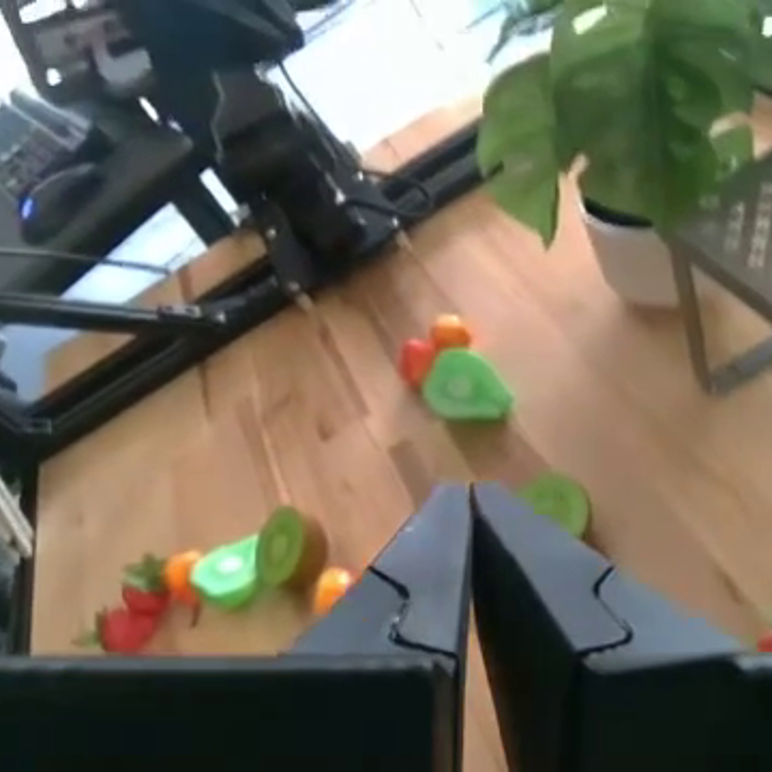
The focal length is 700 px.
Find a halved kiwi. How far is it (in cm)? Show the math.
Location: (556, 496)
Edge pixels: (532, 481), (587, 517)
Size in pixels = sqrt((587 - 532)^2 + (517 - 481)^2) = 66 px
Actual size: about 3.7 cm
Distance from the camera = focal length * actual size / size in pixels = 700 * 3.7 / 66 = 39.2 cm
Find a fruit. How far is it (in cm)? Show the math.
Location: (294, 545)
Edge pixels: (289, 585), (295, 511)
Size in pixels = sqrt((295 - 289)^2 + (585 - 511)^2) = 74 px
Actual size: about 4.6 cm
Distance from the camera = focal length * actual size / size in pixels = 700 * 4.6 / 74 = 43.5 cm
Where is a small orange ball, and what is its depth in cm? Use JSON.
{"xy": [451, 335], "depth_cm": 50.5}
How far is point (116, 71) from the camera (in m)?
0.360
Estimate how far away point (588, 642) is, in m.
0.060
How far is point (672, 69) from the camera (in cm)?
29.8
